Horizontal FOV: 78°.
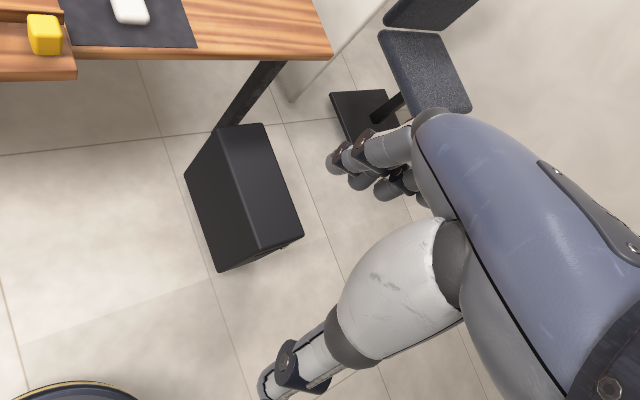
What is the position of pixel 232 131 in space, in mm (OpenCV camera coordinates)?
(-281, -220, 1264)

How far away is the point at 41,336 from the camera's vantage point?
1187 mm

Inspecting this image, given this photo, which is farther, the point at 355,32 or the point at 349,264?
the point at 349,264

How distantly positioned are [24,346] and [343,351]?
4.636 ft

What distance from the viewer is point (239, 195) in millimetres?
1209

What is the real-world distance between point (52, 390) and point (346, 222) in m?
1.326

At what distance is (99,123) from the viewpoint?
1.480 metres

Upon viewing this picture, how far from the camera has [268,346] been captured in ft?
5.091

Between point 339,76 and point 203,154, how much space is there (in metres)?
1.220

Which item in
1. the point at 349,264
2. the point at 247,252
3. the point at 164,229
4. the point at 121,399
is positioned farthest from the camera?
the point at 349,264

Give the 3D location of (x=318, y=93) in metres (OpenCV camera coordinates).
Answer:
(-0.008, -0.584, 2.160)

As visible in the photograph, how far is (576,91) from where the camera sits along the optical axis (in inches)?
85.54

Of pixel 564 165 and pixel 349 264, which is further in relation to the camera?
pixel 564 165

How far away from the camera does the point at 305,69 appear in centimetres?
184.9

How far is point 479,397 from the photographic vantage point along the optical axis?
6.795 ft

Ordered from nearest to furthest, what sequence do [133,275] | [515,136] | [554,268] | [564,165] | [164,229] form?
1. [554,268]
2. [133,275]
3. [164,229]
4. [564,165]
5. [515,136]

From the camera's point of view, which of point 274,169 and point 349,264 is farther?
point 349,264

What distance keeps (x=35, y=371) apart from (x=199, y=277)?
1.801 feet

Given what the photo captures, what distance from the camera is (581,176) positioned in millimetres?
2242

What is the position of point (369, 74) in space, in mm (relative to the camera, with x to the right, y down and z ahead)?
(309, -783, 2457)

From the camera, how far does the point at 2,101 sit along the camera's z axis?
4.371 ft

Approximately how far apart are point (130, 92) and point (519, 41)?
7.064 feet

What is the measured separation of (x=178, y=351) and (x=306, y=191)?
885mm
